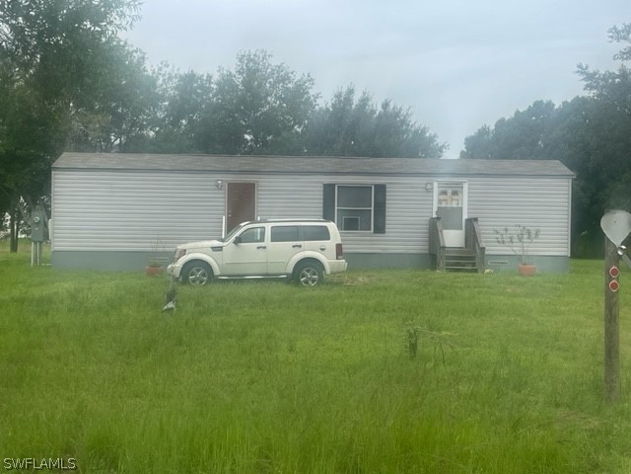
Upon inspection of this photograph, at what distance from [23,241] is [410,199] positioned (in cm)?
3811

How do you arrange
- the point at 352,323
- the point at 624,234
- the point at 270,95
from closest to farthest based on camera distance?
the point at 624,234
the point at 352,323
the point at 270,95

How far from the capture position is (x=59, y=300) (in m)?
14.7

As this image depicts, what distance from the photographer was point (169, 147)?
133 ft

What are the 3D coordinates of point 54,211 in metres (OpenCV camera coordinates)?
(-7.00, -0.68, 23.22)

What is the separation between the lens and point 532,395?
8211 mm

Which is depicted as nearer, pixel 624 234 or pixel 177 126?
pixel 624 234

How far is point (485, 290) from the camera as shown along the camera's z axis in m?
16.8

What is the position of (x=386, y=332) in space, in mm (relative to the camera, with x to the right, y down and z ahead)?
(951, 1266, 11500)

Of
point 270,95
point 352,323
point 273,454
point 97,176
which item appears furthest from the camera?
point 270,95

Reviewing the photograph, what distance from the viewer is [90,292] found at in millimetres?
16188

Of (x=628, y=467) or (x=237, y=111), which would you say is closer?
(x=628, y=467)

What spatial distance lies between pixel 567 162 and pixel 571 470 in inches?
1595

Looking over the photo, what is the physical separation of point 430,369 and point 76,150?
31.4 m

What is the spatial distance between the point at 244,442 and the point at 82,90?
8351 mm

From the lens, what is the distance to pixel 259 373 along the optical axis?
892cm

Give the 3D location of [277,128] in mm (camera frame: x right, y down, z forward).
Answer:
(-1845, -5248, 42031)

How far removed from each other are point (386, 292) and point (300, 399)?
8.66m

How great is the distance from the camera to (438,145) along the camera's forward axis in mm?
46281

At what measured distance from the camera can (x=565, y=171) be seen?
23.6m

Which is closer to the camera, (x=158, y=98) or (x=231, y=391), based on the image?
(x=231, y=391)

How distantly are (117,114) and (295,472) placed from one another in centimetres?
3629

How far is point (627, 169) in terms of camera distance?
3838 cm
